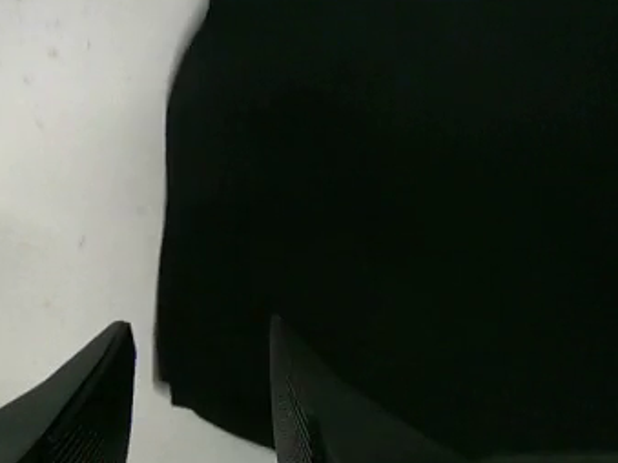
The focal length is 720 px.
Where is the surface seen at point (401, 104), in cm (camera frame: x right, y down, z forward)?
(2.5, -3.5, 20.2)

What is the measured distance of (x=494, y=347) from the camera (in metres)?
0.21

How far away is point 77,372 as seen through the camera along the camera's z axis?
111mm

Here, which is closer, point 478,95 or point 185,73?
point 478,95

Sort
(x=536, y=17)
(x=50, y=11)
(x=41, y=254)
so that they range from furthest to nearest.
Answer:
(x=41, y=254) → (x=50, y=11) → (x=536, y=17)

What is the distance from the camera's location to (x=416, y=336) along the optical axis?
21.7 centimetres

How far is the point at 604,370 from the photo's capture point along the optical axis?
0.20 m

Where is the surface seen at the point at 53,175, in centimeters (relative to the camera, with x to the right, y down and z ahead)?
(-9.4, -2.1, 25.5)

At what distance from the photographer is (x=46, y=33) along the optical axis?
0.24m

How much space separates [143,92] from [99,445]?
0.15 metres

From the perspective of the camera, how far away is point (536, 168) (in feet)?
0.64

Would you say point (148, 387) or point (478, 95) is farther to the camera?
point (148, 387)

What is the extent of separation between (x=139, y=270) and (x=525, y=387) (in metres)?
0.13

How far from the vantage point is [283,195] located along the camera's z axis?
0.726 ft

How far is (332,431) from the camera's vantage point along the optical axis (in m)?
0.09

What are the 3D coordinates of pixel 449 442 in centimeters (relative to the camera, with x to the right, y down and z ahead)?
(4.2, 6.4, 22.2)

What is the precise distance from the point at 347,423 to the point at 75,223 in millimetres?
191

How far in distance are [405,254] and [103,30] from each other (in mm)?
125

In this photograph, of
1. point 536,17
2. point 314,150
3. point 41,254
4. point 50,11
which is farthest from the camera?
point 41,254

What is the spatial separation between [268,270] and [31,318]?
0.11 m

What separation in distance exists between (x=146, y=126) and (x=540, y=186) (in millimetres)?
125

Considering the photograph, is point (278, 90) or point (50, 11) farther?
point (50, 11)

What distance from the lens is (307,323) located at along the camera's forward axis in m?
0.23
